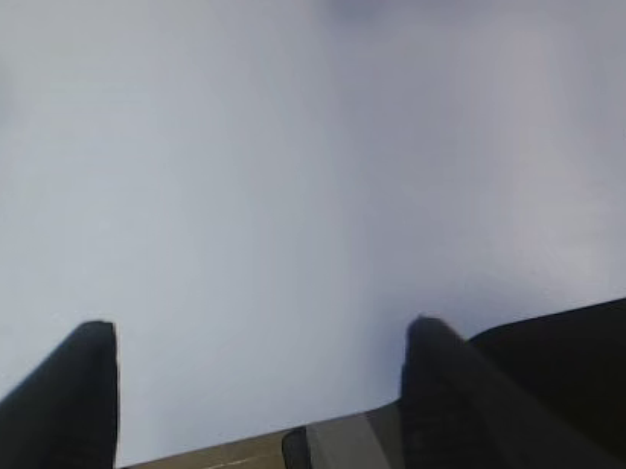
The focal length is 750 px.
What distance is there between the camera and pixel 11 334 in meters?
0.32

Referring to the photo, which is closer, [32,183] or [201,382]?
[32,183]

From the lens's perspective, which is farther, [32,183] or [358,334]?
[358,334]

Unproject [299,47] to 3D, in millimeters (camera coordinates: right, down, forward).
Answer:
(-6, -78, 309)

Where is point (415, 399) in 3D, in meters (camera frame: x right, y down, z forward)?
(0.015, 0.024, 0.114)

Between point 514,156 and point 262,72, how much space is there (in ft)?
0.37

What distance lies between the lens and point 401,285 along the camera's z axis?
33.4 cm

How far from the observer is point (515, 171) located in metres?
0.33

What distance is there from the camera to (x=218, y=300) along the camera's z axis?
325 millimetres

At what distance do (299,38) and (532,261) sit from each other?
0.14 metres

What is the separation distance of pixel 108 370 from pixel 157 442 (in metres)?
0.24

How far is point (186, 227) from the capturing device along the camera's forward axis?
1.041 feet

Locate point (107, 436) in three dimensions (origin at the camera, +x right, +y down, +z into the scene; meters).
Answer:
(-0.031, 0.030, 0.112)

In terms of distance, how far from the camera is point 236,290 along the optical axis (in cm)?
32.5

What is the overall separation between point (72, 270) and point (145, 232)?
0.116 ft

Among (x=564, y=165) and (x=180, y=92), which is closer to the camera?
(x=180, y=92)

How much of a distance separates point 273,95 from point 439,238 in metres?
0.10

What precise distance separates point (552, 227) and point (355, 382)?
10.9 cm

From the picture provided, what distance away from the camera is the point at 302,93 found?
0.31m

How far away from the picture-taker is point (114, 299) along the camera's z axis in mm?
319

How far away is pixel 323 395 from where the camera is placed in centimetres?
33.9
